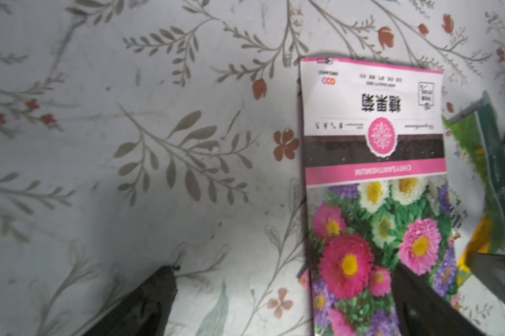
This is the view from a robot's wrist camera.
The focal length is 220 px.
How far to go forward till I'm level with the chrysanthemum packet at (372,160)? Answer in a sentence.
Along the gripper's pointing direction, the chrysanthemum packet at (372,160) lies ahead of the fingertips by 2.3in.

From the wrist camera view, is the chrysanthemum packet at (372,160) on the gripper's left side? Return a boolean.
false

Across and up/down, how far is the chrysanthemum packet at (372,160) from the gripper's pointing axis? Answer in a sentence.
It's 2.3in to the right and 0.8in up in the gripper's frame.

